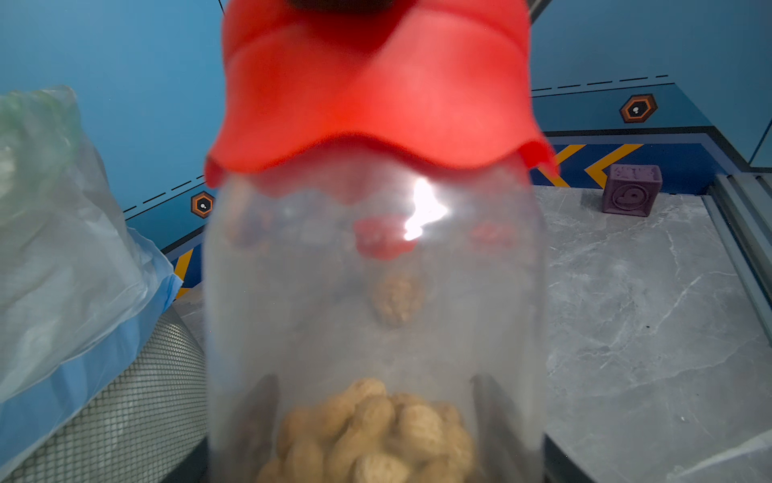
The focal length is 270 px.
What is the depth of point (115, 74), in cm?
39.0
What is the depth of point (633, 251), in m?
0.359
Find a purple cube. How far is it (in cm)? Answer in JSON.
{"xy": [633, 185], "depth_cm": 39.3}
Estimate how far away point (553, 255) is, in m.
0.380
